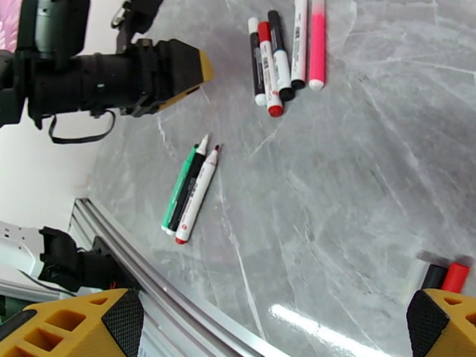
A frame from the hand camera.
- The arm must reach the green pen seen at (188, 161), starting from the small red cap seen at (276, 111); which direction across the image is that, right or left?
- Left.
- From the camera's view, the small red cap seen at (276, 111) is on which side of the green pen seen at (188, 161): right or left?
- Right.
